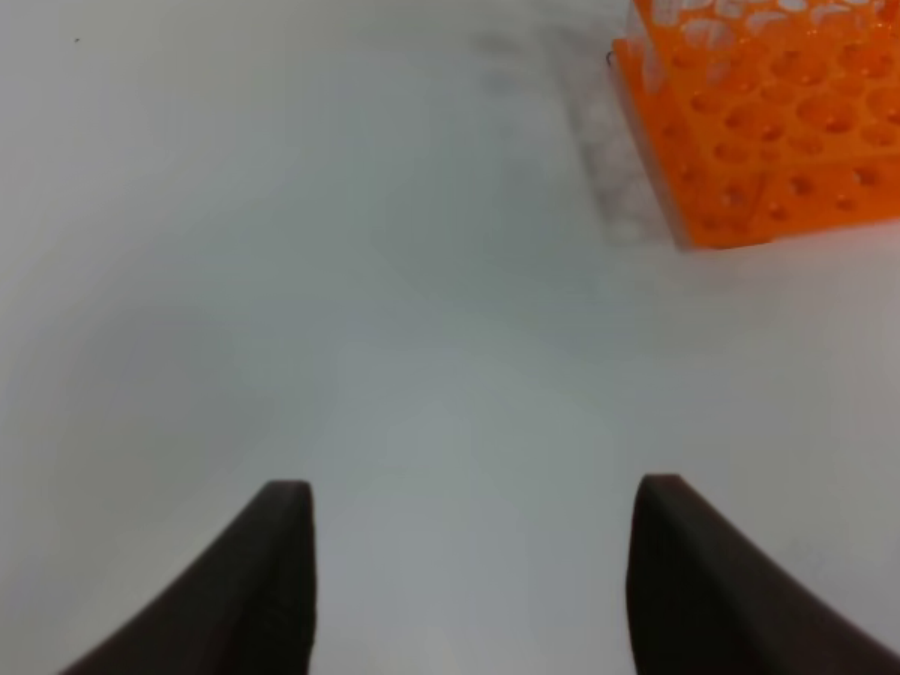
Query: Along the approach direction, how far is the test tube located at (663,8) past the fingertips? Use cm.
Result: The test tube located at (663,8): 36.6 centimetres.
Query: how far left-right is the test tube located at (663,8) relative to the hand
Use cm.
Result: 10.2 centimetres to the right, roughly.
